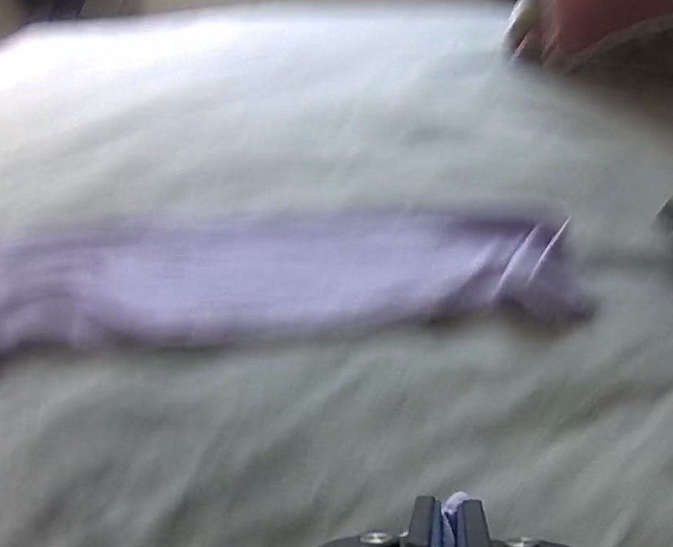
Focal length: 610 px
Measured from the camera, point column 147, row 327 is 0.354m away.
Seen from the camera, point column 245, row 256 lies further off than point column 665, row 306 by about 0.085m.
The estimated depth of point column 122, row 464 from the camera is 0.260m.
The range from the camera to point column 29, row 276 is 0.429m.
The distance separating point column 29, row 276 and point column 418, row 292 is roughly 0.293m.
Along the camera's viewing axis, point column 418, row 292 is 0.364m out.
